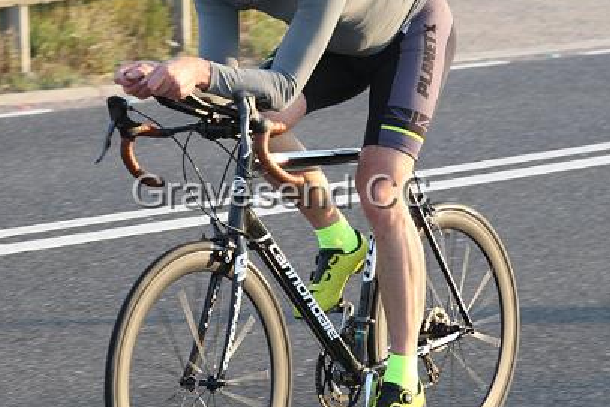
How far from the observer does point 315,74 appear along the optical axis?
36.4 feet

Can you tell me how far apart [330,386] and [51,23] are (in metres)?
16.5

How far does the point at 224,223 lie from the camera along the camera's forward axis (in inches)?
381

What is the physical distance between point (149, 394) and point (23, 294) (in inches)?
198

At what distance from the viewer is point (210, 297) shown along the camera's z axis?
9624 mm

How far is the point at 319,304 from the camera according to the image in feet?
35.8

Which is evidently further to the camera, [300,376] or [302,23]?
[300,376]

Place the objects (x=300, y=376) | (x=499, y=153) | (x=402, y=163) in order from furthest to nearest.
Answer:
1. (x=499, y=153)
2. (x=300, y=376)
3. (x=402, y=163)

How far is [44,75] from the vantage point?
84.0 ft

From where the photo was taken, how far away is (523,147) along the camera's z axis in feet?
67.3

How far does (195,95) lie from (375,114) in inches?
65.8

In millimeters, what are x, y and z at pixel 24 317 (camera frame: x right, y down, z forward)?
(-1107, 453, 13853)

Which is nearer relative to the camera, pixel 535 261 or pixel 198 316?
pixel 198 316

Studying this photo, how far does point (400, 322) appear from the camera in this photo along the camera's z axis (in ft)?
34.6

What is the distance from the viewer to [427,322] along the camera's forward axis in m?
11.2

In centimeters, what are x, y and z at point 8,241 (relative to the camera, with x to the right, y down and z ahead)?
(-137, 18, 1613)

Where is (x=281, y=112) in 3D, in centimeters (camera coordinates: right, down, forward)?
(-7, -28, 1087)

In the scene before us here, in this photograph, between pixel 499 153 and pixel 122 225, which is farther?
pixel 499 153

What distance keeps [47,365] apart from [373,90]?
234 cm

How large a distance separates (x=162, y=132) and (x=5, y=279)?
19.6ft

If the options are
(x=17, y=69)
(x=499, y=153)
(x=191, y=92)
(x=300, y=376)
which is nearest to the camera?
(x=191, y=92)

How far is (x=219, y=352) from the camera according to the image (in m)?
9.78

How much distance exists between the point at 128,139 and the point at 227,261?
74 centimetres
